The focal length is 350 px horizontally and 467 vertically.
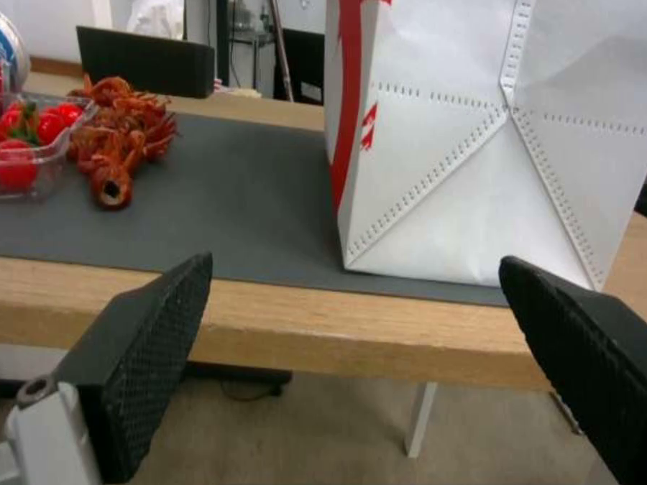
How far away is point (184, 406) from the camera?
111.7cm

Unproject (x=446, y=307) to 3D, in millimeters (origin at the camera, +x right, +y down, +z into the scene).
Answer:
(81, 32, 226)

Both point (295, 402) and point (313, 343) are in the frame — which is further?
point (295, 402)

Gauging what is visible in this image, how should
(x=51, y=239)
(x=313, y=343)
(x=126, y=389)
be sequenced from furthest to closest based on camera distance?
(x=51, y=239)
(x=313, y=343)
(x=126, y=389)

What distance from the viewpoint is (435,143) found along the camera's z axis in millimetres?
218

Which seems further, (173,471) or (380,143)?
(173,471)

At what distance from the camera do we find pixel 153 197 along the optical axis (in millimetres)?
322

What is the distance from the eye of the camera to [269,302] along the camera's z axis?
8.60 inches

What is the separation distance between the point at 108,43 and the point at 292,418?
36.01 inches

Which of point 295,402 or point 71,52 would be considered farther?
point 295,402

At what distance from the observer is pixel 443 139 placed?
217 mm

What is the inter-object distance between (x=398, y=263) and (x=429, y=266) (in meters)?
0.022

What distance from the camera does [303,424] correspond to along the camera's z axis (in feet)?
3.712

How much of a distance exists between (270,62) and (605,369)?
2472 millimetres

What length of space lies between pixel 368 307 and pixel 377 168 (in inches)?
2.60

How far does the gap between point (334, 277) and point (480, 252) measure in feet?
0.336

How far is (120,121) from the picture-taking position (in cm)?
39.7

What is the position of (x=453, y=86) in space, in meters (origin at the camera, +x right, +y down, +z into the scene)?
(0.078, -0.070, 0.208)

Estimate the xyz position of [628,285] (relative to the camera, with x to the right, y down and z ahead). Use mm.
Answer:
(255, 27, 287)

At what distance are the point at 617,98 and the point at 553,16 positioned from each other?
5.9cm

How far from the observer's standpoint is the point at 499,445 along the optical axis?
116.1 centimetres

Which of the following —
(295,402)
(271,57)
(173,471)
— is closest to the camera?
(173,471)

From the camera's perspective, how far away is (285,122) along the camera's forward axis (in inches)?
24.35
